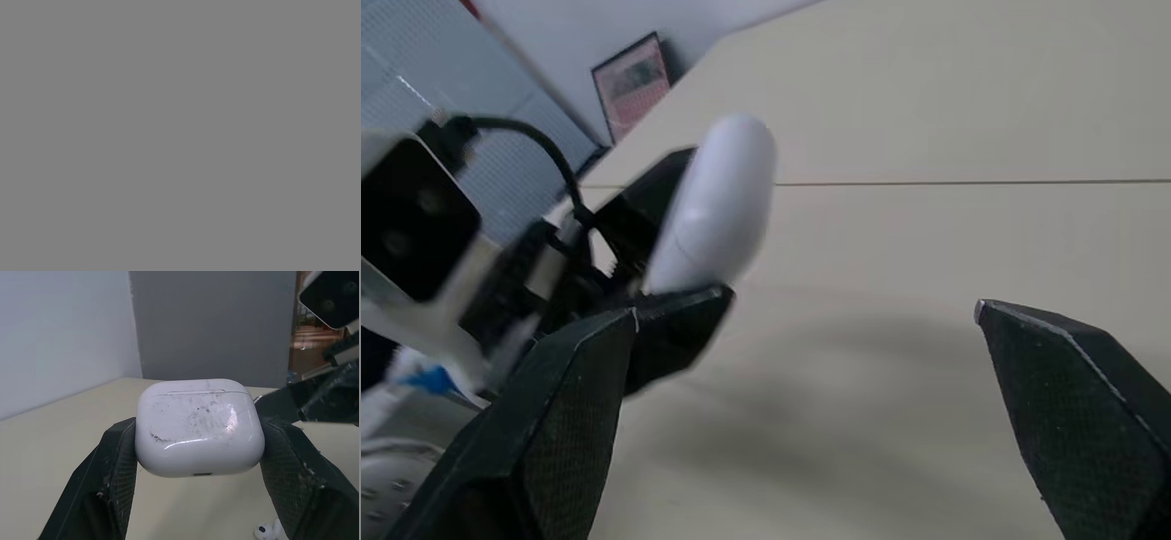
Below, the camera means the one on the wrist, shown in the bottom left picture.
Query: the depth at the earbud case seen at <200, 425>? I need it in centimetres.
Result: It's about 8.5 centimetres away.
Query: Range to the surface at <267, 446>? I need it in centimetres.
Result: It's roughly 8.5 centimetres from the lens.
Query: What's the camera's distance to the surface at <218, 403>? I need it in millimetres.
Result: Its depth is about 93 millimetres.
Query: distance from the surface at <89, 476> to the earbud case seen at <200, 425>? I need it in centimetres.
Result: approx 4.3 centimetres
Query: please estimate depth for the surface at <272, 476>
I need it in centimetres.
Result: Its depth is about 8.0 centimetres.
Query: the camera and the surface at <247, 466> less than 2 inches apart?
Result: no
